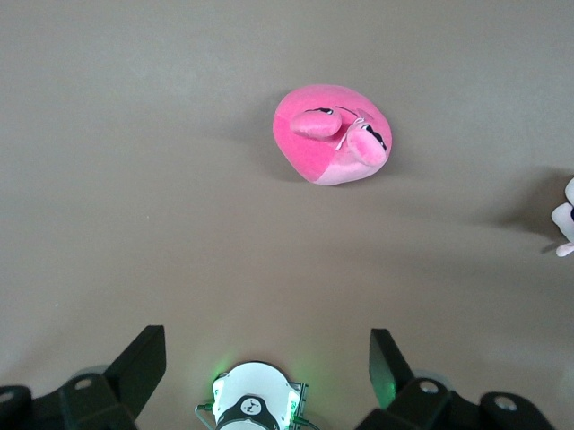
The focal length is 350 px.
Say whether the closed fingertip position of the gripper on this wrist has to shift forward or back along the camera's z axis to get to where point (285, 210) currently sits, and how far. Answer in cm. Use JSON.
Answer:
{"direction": "forward", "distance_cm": 45.5}

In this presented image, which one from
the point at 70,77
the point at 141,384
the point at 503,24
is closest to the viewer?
the point at 141,384

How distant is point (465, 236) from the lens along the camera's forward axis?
2.004ft

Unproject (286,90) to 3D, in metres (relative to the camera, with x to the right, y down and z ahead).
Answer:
(-0.005, -0.210, 0.569)

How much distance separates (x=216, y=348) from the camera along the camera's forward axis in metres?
0.70

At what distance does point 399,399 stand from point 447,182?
55.4 centimetres

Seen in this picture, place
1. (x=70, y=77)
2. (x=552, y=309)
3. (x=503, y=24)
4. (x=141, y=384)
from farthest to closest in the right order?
(x=552, y=309)
(x=70, y=77)
(x=503, y=24)
(x=141, y=384)

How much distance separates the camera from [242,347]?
0.69m

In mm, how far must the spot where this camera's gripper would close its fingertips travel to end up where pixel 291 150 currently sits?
357

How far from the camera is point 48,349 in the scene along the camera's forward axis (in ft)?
2.39

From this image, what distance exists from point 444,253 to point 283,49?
0.45 m

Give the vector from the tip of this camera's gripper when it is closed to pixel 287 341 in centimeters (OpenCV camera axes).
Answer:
(0.6, 18.1, 52.1)

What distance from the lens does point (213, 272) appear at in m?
0.66

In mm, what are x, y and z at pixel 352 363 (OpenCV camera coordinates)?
(126, 287, 688)

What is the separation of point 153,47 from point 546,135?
65.8 cm

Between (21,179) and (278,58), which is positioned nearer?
(278,58)

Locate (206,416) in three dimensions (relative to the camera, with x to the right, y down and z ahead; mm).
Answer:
(-176, 420, 733)

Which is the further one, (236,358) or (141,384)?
(236,358)

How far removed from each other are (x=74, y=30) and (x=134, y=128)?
0.18 m

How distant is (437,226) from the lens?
609 mm

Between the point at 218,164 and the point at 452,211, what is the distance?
0.41 m

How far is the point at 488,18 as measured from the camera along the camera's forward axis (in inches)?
20.64

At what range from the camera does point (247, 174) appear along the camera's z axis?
607 millimetres

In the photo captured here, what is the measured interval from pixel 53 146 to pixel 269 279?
45.7 centimetres

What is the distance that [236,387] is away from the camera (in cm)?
66.9

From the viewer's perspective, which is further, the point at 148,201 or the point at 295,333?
the point at 295,333

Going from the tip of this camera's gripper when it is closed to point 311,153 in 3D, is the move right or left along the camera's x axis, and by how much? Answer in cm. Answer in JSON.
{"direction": "right", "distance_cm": 4.0}
